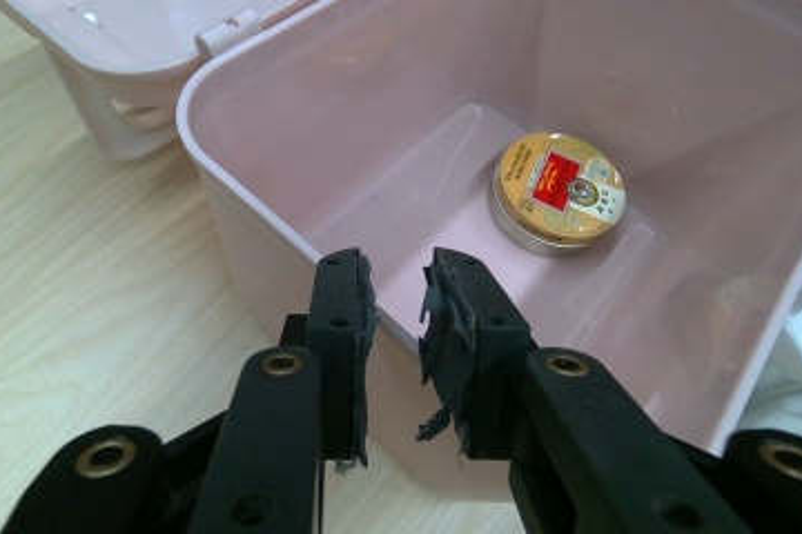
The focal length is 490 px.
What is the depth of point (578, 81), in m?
0.26
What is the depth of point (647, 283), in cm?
26.5
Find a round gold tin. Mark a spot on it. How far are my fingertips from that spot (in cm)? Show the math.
Where the fingertips would meet: pixel (397, 299), depth ≈ 11.4 cm
Round gold tin: pixel (558, 188), depth ≈ 25.9 cm
Ahead = object depth - fingertip depth = 25.9 - 11.4 = 14.5 cm
Right of the fingertips ≈ 9.9 cm
Down from the fingertips ≈ -5.0 cm
Straight-line distance = √(ahead² + right² + down²) = √(14.5² + 9.9² + (-5.0)²) = 18.3 cm
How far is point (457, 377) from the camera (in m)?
0.08
